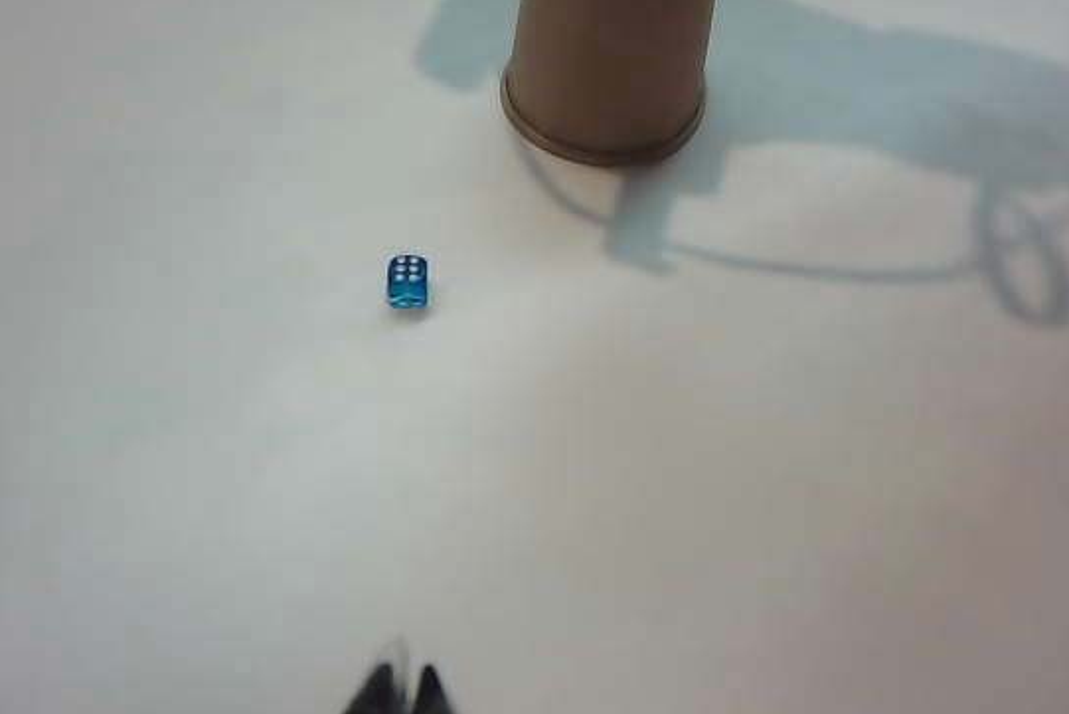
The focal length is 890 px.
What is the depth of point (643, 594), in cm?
22.1
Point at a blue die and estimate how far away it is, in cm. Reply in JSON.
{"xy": [408, 269], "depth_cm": 26.2}
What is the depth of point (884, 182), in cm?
30.1
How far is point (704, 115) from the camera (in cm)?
31.9
